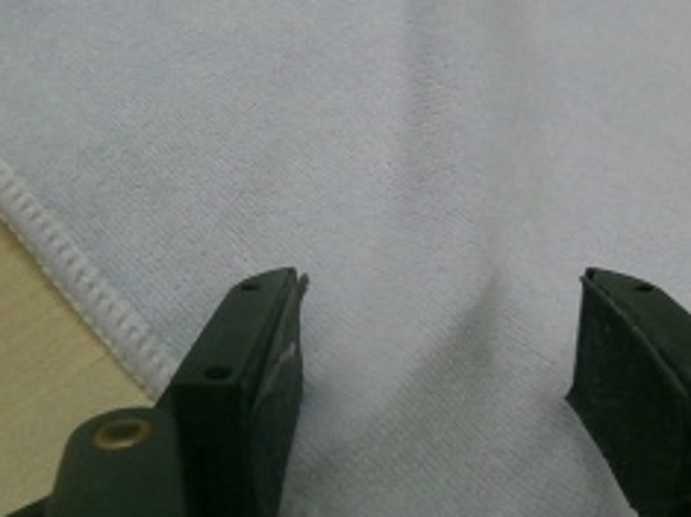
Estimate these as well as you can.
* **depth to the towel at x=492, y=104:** 17 centimetres.
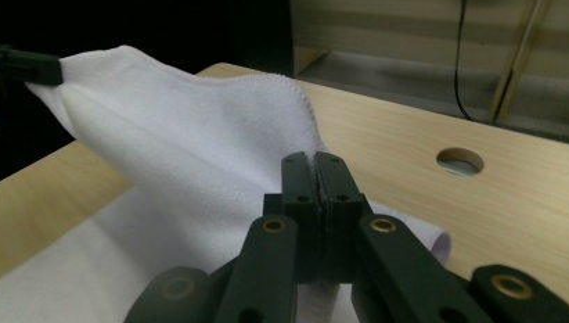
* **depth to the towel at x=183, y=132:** 18 centimetres.
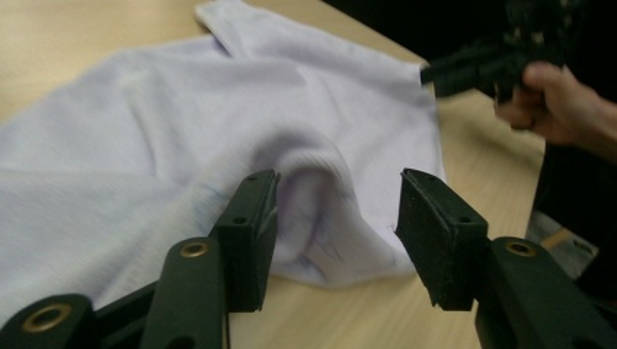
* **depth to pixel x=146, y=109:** 26 centimetres.
